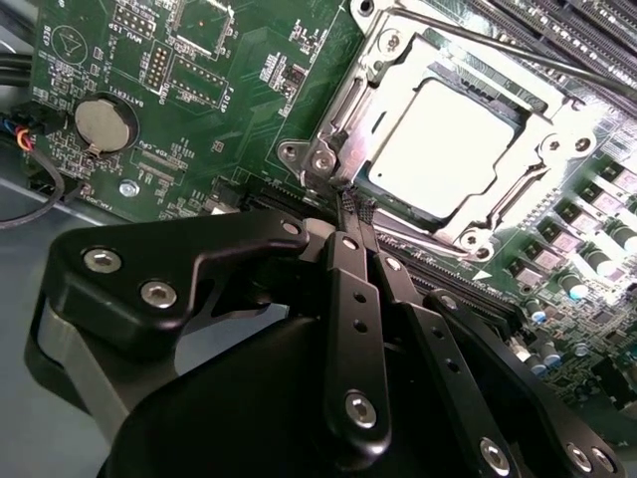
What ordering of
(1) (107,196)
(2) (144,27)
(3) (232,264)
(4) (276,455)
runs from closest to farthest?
(4) (276,455) → (3) (232,264) → (2) (144,27) → (1) (107,196)

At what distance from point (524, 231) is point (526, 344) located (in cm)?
5.2

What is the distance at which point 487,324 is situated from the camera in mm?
188

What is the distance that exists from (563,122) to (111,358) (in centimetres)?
15.6

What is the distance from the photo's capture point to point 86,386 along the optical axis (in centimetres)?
6.9

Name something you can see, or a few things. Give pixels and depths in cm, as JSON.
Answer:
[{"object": "cpu cover", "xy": [374, 95], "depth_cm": 13.3}]

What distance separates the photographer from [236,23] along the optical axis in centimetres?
13.0

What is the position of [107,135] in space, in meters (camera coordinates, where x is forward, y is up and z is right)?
(0.146, 0.037, -0.078)

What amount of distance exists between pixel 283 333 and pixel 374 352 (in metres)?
0.020

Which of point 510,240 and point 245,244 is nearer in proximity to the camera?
point 245,244

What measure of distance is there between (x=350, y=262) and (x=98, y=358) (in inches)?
2.62

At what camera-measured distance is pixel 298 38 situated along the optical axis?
0.131 m

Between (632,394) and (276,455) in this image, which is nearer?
(276,455)

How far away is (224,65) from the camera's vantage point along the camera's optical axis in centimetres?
13.7

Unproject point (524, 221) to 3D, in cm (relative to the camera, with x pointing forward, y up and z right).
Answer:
(16.3, 0.6, 8.6)

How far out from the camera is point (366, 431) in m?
0.062

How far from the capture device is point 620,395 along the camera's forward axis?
19.0 cm

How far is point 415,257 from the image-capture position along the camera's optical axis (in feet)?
0.576
